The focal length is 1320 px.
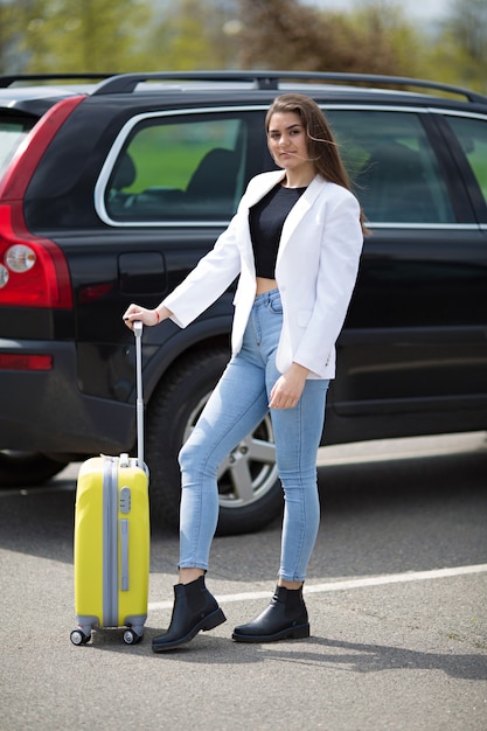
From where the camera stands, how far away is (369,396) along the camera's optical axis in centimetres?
592

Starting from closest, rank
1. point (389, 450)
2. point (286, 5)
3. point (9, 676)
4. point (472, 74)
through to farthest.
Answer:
point (9, 676) → point (389, 450) → point (286, 5) → point (472, 74)

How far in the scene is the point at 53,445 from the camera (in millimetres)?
5367

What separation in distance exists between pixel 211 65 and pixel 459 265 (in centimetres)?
5454

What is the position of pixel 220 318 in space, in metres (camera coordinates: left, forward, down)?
(0.10, 5.59, -0.20)

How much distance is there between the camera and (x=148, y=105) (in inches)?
225

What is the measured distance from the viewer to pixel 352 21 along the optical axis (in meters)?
46.1

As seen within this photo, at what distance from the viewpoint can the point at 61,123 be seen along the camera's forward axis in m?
5.48

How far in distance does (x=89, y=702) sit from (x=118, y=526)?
2.20 feet

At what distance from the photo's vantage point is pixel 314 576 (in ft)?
17.2

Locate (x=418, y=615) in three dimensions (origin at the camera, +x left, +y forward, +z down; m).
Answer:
(-0.62, 4.67, 0.89)

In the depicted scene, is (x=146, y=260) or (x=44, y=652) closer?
(x=44, y=652)

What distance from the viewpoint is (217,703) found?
3.73 meters

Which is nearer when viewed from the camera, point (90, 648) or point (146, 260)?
point (90, 648)

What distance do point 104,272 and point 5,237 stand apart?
1.37 ft

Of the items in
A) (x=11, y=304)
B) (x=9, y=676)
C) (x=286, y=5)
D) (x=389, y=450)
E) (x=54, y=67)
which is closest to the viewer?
(x=9, y=676)

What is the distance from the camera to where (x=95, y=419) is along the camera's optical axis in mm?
5328

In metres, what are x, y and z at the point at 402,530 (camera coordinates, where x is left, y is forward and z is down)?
(-0.73, 6.02, 0.76)

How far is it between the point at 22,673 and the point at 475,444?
4.70m

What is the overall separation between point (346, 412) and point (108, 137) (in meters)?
1.60

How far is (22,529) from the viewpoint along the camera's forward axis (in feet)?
19.3

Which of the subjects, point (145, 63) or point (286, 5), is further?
point (145, 63)

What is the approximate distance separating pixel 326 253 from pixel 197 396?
164cm
